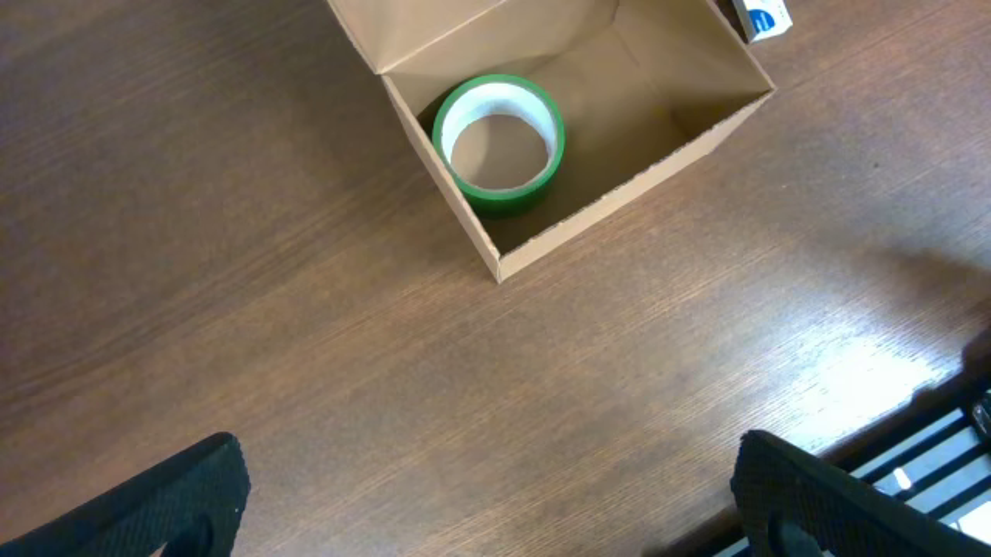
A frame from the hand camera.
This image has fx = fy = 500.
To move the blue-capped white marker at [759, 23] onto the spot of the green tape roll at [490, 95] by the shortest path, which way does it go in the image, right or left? Left.
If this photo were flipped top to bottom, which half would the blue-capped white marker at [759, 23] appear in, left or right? Right.
